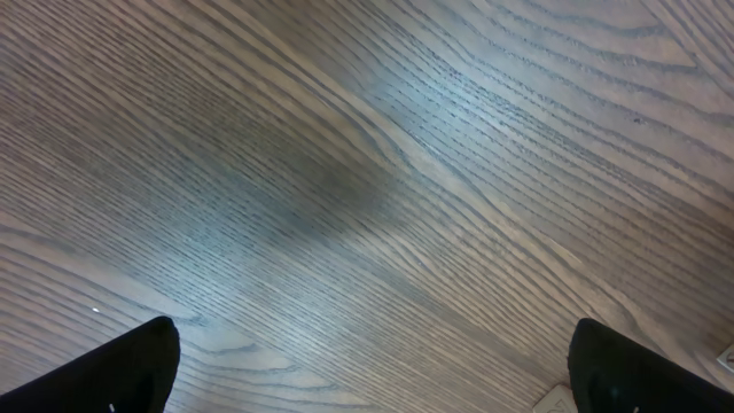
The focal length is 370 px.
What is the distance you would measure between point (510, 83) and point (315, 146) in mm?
109

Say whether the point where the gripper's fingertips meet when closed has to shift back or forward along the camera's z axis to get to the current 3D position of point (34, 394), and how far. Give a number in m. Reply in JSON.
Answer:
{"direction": "back", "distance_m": 0.036}

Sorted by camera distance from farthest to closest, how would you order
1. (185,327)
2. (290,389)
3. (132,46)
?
(290,389), (185,327), (132,46)

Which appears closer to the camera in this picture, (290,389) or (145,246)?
(145,246)

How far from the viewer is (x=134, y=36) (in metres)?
0.176

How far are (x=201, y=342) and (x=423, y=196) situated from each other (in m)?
0.166

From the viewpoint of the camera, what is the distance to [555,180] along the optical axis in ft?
0.707

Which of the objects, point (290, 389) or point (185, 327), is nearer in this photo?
point (185, 327)

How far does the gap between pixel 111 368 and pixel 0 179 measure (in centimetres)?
19.4

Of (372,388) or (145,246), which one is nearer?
(145,246)

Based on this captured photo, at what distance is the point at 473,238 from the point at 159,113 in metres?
0.185

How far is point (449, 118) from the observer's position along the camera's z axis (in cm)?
20.0

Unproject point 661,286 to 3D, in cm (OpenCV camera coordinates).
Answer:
(19.4, 5.2, 24.5)

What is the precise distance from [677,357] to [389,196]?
0.246 m

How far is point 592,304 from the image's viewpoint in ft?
0.806

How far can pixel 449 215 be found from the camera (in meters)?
0.218

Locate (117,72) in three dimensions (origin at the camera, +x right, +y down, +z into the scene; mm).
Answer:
(-123, -66, 181)

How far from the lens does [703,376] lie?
10.77 inches

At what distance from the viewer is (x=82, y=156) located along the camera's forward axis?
0.630 feet

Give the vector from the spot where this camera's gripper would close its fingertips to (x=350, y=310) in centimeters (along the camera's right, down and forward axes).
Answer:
(-1.1, 3.1, 13.9)

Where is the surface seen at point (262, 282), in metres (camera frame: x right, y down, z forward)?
(-0.064, 0.045, 0.223)

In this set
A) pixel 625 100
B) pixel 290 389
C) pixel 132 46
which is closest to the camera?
pixel 132 46

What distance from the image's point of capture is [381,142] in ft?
0.661

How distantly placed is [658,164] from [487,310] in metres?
0.133

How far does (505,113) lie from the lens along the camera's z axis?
20.1 cm

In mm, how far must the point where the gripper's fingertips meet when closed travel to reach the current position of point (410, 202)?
126

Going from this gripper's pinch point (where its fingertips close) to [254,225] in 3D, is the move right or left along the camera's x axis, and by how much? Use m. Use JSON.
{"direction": "left", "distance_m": 0.064}
